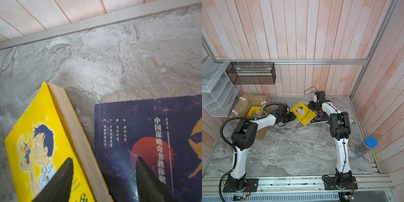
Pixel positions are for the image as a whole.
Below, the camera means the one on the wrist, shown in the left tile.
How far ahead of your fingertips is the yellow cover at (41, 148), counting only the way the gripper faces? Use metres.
0.040

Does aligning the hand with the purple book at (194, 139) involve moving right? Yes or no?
Yes

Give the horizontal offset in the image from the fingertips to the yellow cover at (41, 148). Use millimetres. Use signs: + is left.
83

